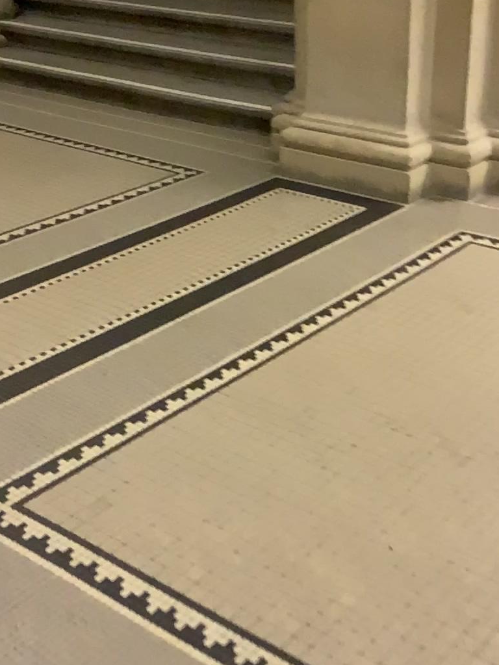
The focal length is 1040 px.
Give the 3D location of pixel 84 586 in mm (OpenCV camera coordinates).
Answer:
(-355, 546, 2249)

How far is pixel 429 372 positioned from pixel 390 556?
874 millimetres

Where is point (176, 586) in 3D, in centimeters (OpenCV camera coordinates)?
(-16, 54, 224)

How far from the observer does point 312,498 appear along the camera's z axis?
2512 mm

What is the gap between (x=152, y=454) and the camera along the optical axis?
8.88 ft

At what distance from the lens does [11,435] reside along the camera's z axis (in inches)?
110

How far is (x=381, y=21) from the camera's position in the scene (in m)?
4.34

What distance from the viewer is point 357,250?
395cm

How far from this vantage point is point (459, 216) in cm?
428

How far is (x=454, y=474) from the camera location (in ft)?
8.48

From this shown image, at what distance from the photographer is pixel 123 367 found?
10.3ft

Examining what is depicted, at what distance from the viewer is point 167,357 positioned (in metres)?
3.19

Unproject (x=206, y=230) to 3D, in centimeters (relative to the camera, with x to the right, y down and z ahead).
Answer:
(-18, -41, 419)
